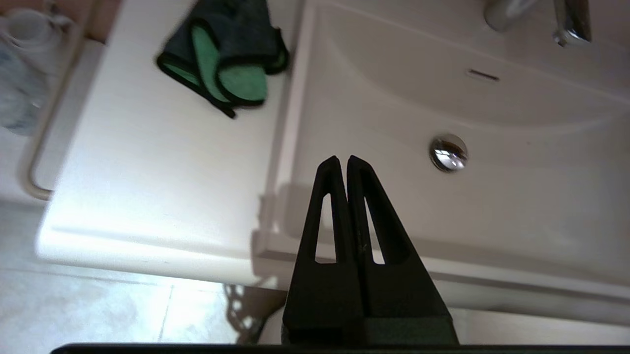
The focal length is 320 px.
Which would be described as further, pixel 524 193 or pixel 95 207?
pixel 524 193

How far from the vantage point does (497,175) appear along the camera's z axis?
0.56 meters

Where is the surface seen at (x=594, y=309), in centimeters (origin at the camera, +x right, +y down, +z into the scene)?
(41.6, 19.1, 47.0)

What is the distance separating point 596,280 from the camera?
1.626 feet

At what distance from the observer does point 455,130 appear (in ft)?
1.86

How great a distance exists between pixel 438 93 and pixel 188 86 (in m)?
0.40

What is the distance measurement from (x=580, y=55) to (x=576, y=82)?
6.0 centimetres

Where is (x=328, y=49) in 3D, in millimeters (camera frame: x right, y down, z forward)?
(19, -198, 478)

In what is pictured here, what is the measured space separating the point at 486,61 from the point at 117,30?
1.719 feet

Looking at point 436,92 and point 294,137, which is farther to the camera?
point 436,92

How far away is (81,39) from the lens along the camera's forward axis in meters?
0.39

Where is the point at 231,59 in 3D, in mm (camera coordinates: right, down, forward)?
(-100, -145, 376)

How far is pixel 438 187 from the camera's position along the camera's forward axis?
20.54 inches

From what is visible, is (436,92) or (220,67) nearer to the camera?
(220,67)

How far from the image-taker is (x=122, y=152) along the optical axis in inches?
14.10

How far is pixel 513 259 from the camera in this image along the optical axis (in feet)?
1.65

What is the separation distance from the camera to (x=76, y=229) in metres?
0.33

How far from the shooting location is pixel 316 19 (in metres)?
0.43

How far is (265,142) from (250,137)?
19 mm

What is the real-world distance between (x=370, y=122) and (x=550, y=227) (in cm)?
35.8

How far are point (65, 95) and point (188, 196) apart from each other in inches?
7.85
